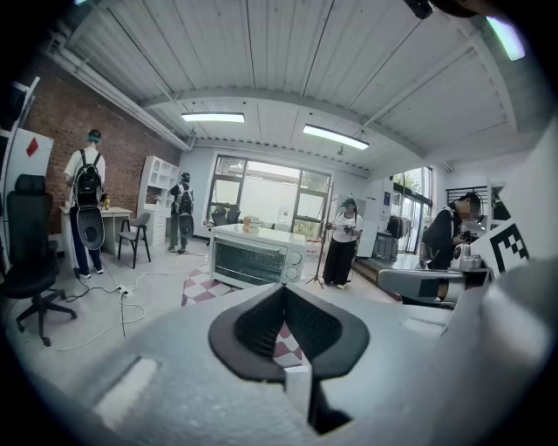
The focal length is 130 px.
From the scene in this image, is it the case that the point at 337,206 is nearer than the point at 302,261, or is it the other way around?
the point at 302,261

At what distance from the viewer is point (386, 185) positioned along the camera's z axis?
11.406ft

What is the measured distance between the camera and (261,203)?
3.681 m

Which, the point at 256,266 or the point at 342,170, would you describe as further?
the point at 342,170

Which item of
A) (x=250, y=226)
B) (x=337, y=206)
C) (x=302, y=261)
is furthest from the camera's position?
(x=337, y=206)

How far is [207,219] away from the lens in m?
3.456

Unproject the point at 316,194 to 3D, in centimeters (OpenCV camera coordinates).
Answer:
(103.3, -73.5, 373.1)

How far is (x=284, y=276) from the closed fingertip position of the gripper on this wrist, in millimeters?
431

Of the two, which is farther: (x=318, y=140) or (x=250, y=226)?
(x=318, y=140)

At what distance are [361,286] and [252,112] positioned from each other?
397.1 centimetres

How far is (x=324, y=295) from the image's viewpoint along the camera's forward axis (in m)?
0.081

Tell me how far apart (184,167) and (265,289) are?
14.647 feet

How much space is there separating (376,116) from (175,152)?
462.6cm

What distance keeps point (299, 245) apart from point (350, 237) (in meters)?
1.751

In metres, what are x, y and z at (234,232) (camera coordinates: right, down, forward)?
(-0.198, 0.054, 0.551)

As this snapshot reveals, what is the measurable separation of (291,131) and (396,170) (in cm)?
270.1

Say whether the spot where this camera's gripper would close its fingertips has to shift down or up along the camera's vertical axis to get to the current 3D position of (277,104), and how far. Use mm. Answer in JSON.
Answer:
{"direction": "up", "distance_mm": 1801}

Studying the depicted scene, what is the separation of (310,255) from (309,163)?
2550mm

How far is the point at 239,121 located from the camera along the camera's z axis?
1.856 m

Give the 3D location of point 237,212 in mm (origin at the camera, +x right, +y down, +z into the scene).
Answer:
(-1030, -163, 3056)

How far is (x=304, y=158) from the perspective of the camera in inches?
133.46

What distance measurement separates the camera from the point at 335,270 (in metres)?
2.143

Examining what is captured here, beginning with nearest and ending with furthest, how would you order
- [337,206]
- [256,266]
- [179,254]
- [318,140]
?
1. [256,266]
2. [179,254]
3. [318,140]
4. [337,206]

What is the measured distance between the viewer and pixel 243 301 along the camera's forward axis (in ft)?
0.240

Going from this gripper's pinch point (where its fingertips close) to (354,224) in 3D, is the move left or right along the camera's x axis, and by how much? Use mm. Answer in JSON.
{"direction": "right", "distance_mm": 1123}

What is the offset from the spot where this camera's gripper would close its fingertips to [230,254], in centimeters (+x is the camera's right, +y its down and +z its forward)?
(-28.9, 14.4, 59.0)

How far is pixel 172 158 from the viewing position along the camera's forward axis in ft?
9.257
